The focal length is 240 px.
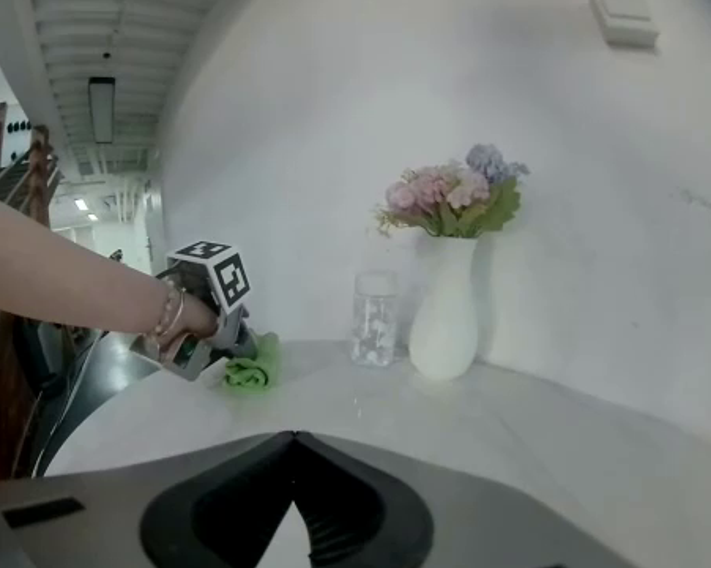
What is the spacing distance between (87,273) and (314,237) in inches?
21.53

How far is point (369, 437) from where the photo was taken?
22.6cm

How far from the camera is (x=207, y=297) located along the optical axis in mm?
230

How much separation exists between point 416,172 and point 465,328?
224 mm

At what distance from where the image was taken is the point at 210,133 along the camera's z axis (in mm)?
998

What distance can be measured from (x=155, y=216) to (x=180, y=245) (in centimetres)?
116.0

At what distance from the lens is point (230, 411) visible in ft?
0.783

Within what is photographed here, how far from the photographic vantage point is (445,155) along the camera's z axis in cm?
41.5

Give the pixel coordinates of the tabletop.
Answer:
(538, 444)

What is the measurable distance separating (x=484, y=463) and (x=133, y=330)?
0.381 m

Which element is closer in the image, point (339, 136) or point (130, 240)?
point (339, 136)

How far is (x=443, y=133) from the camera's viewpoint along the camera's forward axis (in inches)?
16.07

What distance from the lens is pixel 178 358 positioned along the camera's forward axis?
0.648 ft

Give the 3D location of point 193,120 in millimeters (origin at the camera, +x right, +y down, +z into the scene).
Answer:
(-947, -1086, 1154)

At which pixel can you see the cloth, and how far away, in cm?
[249,374], 29.0 cm

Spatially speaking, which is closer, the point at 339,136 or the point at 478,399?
the point at 478,399

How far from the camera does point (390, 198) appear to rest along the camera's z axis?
1.167 ft

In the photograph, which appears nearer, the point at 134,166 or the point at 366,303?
the point at 366,303

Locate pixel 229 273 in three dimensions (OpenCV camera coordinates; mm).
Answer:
(-141, -15, 244)
